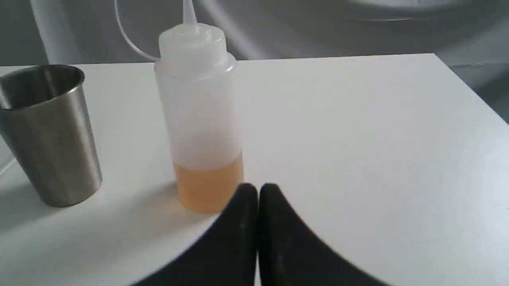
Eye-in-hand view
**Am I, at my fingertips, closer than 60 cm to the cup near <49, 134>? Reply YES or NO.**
YES

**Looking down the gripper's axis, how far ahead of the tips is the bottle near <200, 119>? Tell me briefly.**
17.2 cm forward.

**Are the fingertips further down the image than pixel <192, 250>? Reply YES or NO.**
NO.

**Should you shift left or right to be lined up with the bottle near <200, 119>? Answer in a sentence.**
The answer is left.

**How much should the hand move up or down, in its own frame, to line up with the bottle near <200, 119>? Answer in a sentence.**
The gripper should go 2.6 cm down.

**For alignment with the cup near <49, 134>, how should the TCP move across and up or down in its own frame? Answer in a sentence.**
It's 18.2 cm left and 4.5 cm down.

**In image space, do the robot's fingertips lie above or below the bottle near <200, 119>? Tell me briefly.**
In the 2D image, the robot's fingertips are below the bottle near <200, 119>.

